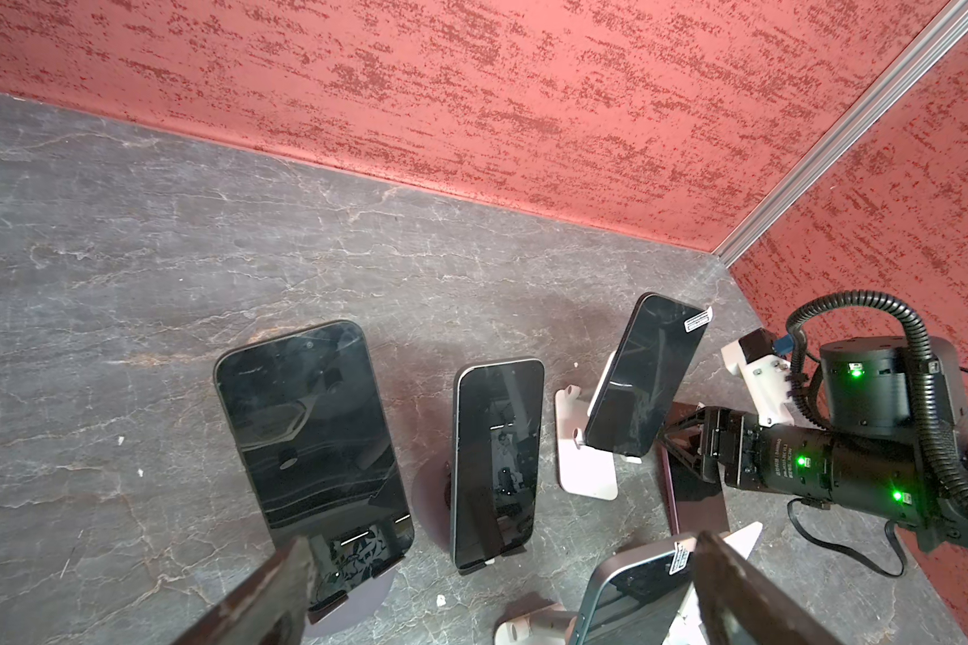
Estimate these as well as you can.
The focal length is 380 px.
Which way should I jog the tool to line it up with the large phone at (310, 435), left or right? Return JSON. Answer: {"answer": "left"}
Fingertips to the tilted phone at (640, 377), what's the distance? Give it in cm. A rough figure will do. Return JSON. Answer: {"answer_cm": 28}
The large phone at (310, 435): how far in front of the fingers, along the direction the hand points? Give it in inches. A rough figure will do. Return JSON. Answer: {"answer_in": 4}
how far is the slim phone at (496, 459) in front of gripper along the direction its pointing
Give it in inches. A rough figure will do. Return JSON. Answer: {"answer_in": 6}
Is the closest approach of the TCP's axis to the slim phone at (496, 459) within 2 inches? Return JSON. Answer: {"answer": false}
